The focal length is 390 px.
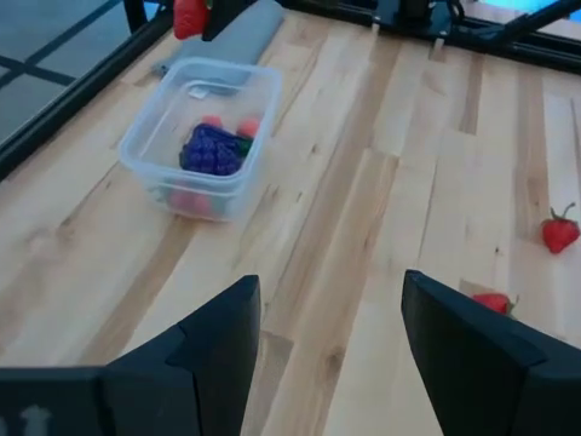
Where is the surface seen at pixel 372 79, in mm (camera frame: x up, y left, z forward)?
(204, -120, 577)

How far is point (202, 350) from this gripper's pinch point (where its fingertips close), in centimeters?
5.2

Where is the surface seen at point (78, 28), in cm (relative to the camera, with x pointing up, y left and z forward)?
(110.0, 123.4, 227.5)

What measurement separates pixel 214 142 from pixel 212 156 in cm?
2.7

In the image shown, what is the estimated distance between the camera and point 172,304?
13.91 inches

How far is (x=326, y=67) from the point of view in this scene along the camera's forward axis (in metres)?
0.591

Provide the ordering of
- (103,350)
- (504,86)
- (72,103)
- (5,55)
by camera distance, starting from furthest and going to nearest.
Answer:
(5,55) → (504,86) → (72,103) → (103,350)

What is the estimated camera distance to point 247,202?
0.428 metres

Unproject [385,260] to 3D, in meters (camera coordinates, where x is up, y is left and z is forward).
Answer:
(-0.043, -0.095, 0.392)

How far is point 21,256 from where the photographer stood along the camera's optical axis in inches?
14.74

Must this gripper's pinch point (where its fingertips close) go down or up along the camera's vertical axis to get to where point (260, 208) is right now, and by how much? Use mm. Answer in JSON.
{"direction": "up", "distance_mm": 30}

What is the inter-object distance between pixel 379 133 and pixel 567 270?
259mm

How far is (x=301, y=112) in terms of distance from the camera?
0.525m

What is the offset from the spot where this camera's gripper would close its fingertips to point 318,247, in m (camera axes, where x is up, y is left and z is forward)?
(-0.010, -0.018, 0.288)

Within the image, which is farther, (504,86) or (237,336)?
(504,86)

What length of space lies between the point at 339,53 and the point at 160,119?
334 mm

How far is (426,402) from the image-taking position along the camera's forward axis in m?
0.313

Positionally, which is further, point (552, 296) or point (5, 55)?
point (5, 55)

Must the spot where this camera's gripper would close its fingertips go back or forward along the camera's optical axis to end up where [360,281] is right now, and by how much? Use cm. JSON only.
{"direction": "forward", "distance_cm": 26.7}

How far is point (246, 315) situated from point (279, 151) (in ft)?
1.327

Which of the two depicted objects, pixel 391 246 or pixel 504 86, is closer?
pixel 391 246

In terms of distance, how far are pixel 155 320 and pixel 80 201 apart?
167mm

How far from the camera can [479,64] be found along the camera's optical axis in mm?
616

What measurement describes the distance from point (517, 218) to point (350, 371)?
262 millimetres

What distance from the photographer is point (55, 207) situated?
16.17 inches

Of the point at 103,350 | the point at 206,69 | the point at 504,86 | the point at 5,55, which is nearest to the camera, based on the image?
the point at 103,350

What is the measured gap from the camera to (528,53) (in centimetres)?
61.9
